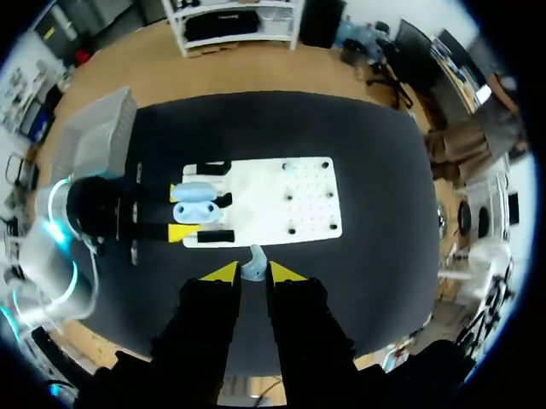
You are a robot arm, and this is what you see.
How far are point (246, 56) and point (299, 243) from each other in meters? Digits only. 1.762
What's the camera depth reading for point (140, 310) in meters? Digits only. 0.282
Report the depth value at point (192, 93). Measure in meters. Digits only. 1.229
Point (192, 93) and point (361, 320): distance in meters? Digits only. 1.681
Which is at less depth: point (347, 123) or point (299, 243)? point (299, 243)
